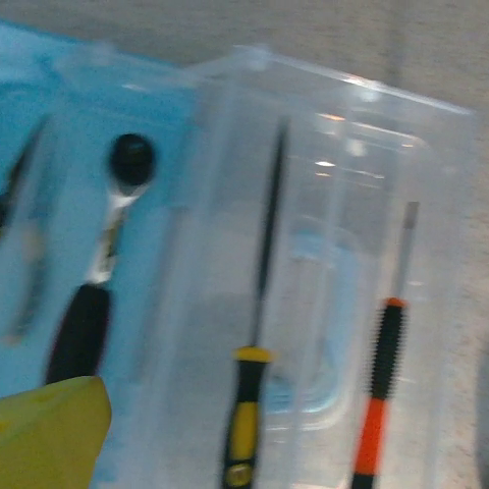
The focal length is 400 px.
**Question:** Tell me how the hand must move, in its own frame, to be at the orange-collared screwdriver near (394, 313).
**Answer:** 4.3 cm right / 3.9 cm down / 8.8 cm forward

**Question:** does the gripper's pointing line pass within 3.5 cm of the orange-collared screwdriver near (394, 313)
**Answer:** no

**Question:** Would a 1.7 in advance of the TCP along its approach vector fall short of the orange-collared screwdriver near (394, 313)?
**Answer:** yes

